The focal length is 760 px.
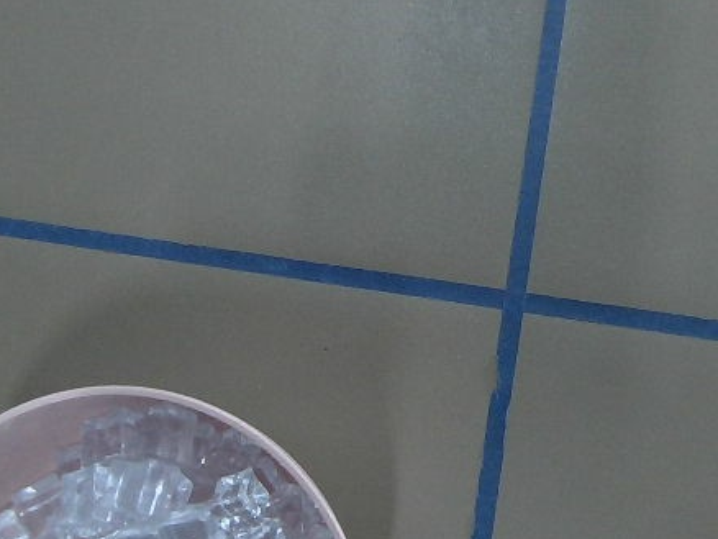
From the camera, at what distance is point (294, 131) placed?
39.7 cm

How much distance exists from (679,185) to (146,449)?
282mm

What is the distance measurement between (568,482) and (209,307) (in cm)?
19.9

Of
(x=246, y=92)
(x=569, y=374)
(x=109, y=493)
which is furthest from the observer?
(x=246, y=92)

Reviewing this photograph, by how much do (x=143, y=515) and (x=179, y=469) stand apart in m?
0.02

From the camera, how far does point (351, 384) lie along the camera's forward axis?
1.258ft

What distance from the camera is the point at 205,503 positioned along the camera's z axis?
32.7 cm

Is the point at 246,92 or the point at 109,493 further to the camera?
the point at 246,92

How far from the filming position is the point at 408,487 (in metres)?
0.38

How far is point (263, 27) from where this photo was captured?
15.87 inches

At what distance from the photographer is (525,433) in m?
0.37

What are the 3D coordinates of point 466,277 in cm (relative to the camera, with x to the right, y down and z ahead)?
(5.4, 0.4, 38.3)

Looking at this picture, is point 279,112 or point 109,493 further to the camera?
point 279,112

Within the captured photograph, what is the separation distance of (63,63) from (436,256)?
0.23 metres

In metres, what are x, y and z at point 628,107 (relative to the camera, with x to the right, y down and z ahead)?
(0.136, -0.082, 0.383)

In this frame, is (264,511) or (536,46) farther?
(536,46)

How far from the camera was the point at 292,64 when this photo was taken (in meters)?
0.40

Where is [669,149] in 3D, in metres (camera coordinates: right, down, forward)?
(0.155, -0.060, 0.379)

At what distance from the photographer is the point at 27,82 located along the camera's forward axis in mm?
413

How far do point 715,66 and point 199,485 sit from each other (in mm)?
321

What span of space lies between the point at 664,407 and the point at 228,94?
27.2cm

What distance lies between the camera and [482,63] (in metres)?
0.39

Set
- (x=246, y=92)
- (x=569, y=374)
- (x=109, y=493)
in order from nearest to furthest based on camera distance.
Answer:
(x=109, y=493) < (x=569, y=374) < (x=246, y=92)
